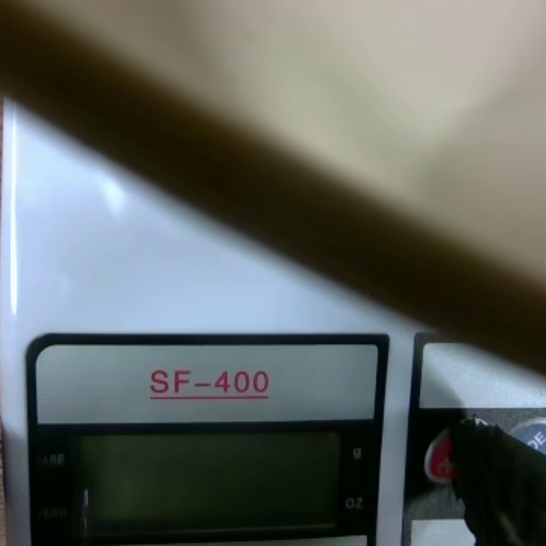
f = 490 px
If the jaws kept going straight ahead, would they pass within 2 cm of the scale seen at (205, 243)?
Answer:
no
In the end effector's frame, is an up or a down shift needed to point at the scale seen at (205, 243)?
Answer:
up
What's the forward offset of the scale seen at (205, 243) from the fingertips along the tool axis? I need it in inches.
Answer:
about 0.6 in
